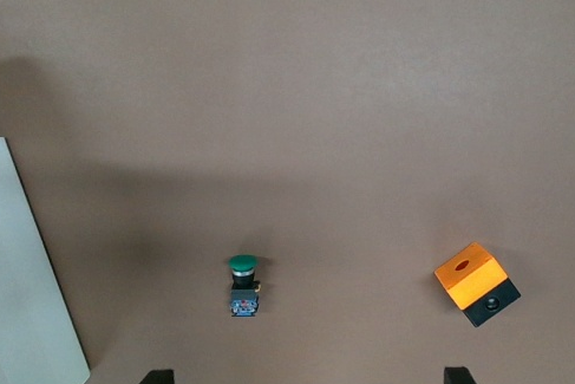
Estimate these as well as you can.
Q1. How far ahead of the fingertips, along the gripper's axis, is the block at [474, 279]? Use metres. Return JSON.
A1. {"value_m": 0.396}

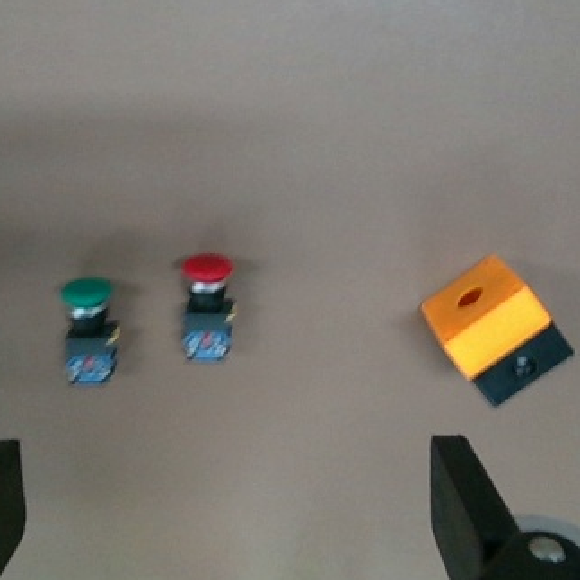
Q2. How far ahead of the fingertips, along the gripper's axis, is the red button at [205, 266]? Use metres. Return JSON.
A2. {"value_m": 0.360}

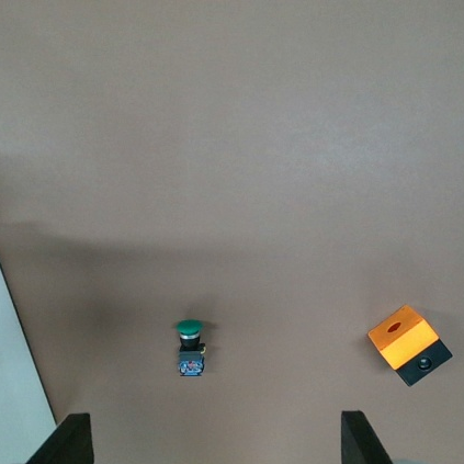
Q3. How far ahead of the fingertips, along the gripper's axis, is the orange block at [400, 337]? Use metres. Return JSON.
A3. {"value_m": 0.383}

